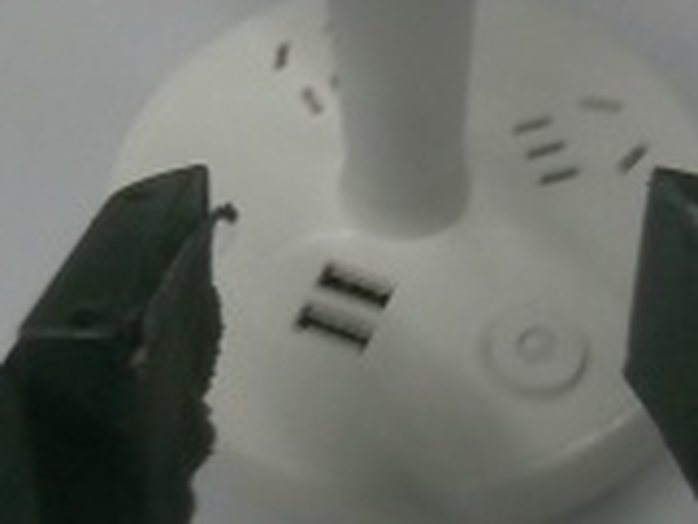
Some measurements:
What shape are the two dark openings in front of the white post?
They are narrow, roughly rectangular slots.
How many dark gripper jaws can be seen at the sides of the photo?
Two jaws
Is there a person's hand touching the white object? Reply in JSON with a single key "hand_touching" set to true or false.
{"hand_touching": false}
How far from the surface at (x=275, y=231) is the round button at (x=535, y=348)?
5.1 cm.
